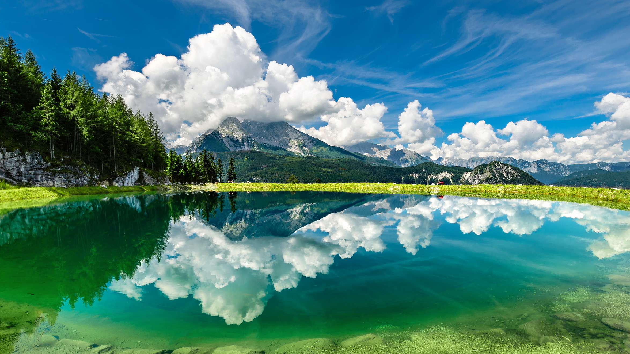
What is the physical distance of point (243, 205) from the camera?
4777 centimetres

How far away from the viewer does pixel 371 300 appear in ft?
31.6

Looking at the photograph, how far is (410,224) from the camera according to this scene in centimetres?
2573

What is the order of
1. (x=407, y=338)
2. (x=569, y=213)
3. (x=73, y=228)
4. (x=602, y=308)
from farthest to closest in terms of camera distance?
(x=569, y=213) > (x=73, y=228) > (x=602, y=308) > (x=407, y=338)

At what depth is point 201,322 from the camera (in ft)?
26.2

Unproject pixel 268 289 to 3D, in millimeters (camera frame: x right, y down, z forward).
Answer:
(-1891, 4580, 10510)

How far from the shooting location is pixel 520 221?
28191mm

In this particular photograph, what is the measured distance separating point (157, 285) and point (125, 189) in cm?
8052

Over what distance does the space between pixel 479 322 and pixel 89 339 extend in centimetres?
1112

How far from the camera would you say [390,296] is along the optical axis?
10.0 m

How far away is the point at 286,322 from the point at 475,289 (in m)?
8.08

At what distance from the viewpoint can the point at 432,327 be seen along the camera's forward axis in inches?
299

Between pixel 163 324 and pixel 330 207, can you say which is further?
pixel 330 207

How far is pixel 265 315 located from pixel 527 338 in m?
7.50

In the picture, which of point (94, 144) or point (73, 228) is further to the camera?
point (94, 144)

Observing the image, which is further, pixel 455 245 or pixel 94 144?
pixel 94 144

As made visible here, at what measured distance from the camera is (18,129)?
5338 cm

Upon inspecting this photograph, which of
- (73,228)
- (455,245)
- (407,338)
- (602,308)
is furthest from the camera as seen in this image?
(73,228)

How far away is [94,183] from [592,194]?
131345 mm

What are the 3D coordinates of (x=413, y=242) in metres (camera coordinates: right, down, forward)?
(7.36, 4.89, 19.10)

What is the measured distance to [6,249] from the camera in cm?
1574

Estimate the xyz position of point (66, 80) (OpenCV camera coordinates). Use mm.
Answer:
(-69020, -26730, 71919)

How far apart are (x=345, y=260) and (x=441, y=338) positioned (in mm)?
7944
